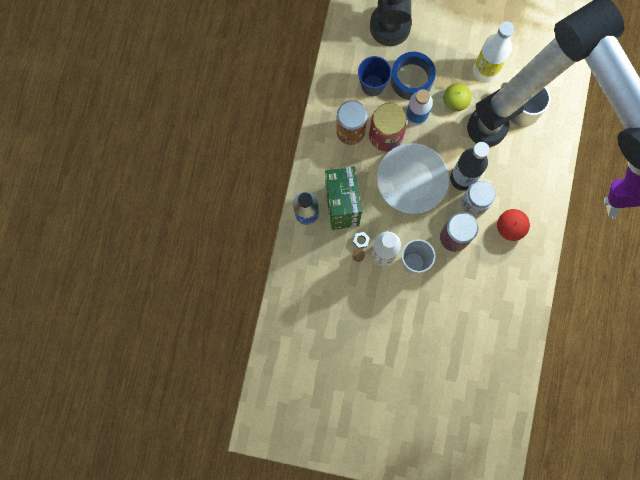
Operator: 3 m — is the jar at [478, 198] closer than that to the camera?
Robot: yes
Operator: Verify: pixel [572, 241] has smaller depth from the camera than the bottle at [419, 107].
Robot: no
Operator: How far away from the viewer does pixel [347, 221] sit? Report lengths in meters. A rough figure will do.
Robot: I'd say 1.8 m.
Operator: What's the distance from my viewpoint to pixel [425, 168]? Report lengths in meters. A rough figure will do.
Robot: It's 1.9 m away.
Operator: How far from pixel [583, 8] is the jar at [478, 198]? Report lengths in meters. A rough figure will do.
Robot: Estimated: 0.6 m.
